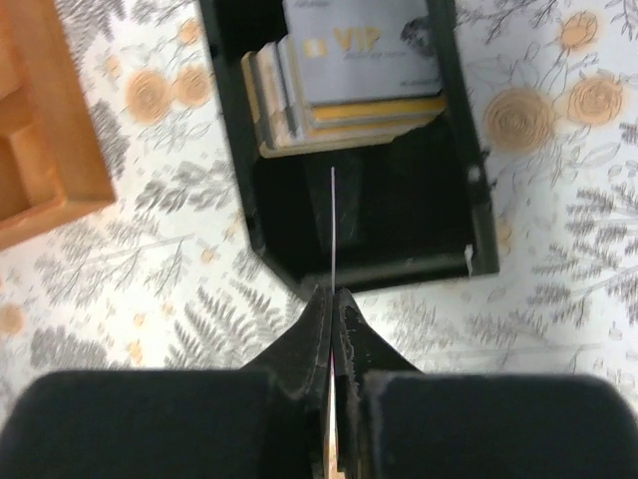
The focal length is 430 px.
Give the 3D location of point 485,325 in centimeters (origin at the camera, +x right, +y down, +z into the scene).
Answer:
(10.5, 5.4, 26.5)

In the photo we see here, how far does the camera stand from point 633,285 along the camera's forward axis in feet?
0.773

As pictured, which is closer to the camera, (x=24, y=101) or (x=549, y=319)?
(x=549, y=319)

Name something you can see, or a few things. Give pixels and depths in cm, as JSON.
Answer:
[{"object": "bin", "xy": [468, 161], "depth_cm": 19.1}]

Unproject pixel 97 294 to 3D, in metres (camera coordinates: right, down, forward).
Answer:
(-0.186, 0.047, 0.367)

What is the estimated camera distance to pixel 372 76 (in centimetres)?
22.0

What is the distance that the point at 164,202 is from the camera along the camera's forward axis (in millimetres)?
334

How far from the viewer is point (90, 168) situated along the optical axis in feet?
1.094

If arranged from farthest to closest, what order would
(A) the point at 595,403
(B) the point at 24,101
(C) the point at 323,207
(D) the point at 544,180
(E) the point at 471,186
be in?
1. (B) the point at 24,101
2. (C) the point at 323,207
3. (D) the point at 544,180
4. (E) the point at 471,186
5. (A) the point at 595,403

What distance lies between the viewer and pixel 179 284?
338mm

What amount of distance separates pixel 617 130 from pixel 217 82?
0.712 ft

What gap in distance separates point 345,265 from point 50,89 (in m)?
0.254

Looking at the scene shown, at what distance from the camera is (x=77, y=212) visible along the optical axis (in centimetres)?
33.6

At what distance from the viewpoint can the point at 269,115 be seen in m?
0.227

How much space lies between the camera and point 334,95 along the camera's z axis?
217mm

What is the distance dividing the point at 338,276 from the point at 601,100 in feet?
0.579

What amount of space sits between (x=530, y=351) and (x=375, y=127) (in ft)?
0.542

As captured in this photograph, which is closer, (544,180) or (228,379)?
(228,379)
